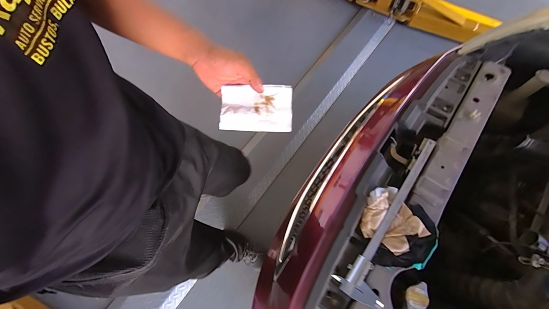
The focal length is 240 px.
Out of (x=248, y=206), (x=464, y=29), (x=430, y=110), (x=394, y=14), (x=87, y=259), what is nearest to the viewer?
(x=87, y=259)

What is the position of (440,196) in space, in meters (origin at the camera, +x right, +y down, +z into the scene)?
(0.371, 0.095, 0.528)

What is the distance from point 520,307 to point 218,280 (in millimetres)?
1089

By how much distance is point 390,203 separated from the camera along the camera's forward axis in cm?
53.9

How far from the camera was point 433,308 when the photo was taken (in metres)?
0.549

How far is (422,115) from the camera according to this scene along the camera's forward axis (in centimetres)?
62.8

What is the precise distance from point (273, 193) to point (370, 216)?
0.899m

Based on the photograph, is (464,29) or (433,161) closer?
(433,161)

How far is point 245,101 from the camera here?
43.6cm

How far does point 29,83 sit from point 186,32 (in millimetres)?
242

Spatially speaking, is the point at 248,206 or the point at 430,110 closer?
the point at 430,110

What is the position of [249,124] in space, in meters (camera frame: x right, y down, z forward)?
(-0.045, -0.054, 0.426)

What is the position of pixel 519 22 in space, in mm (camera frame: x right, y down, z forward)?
(681, -366, 657)

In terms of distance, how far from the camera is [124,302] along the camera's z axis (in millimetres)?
1158

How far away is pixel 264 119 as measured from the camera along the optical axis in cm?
42.8

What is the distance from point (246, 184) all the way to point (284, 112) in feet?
3.152

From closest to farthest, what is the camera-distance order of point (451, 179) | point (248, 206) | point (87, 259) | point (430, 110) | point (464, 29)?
point (87, 259) < point (451, 179) < point (430, 110) < point (248, 206) < point (464, 29)

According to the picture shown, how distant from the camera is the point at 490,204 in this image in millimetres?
579

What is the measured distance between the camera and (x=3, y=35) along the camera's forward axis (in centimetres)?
16.3

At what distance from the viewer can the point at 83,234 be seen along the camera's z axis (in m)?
0.284

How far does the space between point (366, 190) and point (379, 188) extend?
0.032 metres

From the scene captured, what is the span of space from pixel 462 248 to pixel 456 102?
15.46 inches
